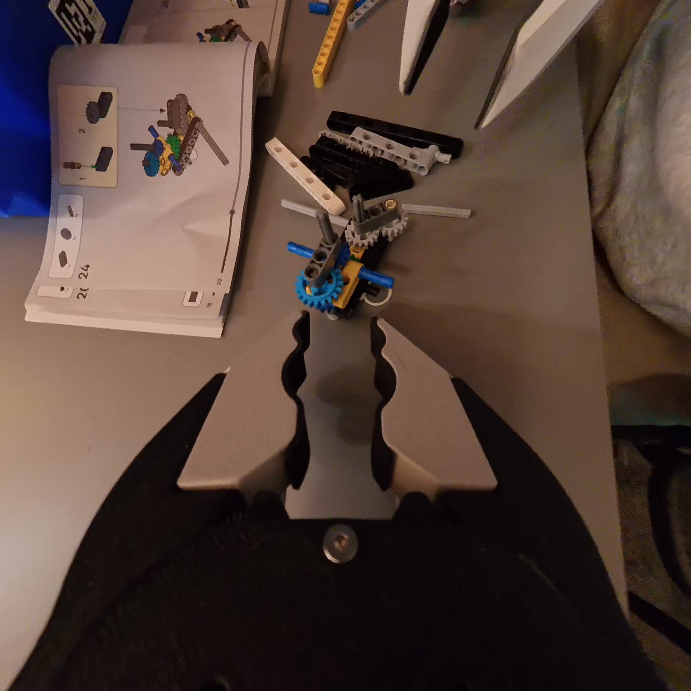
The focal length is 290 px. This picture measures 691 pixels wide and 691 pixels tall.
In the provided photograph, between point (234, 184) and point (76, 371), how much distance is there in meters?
0.143

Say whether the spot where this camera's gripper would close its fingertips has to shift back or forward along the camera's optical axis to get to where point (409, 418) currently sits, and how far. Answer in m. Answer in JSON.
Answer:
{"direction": "back", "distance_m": 0.073}

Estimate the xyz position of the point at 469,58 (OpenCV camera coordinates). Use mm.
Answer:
(84, -194, 196)

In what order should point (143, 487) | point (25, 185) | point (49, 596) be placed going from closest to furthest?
1. point (143, 487)
2. point (49, 596)
3. point (25, 185)

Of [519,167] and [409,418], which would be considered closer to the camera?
[409,418]

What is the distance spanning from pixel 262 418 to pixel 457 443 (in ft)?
0.168

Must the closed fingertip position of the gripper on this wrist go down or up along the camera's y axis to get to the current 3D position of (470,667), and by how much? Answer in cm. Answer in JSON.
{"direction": "down", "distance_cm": 5.7}

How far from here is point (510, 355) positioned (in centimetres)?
15.0

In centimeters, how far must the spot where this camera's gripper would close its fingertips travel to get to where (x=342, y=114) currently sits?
13.6

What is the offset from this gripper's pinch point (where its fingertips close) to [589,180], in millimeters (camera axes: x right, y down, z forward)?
(155, -90, 31)

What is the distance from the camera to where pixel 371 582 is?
0.150 ft

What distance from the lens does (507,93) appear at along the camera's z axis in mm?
111

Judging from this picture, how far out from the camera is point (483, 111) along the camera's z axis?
0.385 ft

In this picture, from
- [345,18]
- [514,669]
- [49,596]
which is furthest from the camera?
[345,18]

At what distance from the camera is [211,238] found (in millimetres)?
170

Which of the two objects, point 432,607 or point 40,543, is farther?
point 40,543

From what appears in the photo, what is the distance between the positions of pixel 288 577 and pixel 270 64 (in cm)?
28.4

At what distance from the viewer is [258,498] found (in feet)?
0.197

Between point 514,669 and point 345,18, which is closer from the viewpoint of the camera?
point 514,669

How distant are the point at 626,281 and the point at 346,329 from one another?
131 millimetres

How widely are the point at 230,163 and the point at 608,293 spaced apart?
0.906 ft

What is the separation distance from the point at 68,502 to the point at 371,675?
0.188 meters

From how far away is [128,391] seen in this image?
0.161m

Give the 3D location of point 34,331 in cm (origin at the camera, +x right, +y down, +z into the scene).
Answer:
(-18.7, -0.8, 17.4)

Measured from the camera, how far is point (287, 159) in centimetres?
17.9

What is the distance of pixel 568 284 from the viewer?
15.6 centimetres

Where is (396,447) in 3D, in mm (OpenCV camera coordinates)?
(12, 25, 71)
